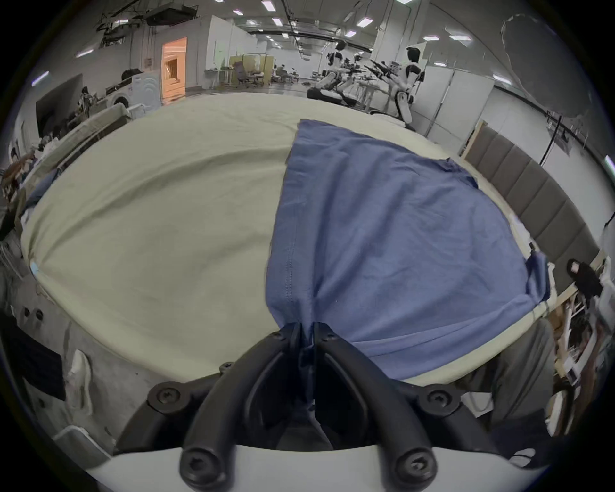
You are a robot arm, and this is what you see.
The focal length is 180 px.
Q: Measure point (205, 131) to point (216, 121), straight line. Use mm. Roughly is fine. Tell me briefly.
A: approx 78 mm
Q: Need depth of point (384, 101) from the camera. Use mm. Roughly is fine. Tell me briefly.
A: 3445 mm from the camera.
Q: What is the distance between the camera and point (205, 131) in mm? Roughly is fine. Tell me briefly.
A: Its depth is about 280 mm.
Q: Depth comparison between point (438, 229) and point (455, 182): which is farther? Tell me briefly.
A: It's point (455, 182).
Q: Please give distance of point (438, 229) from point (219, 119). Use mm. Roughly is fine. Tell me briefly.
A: Best guess: 506 mm.
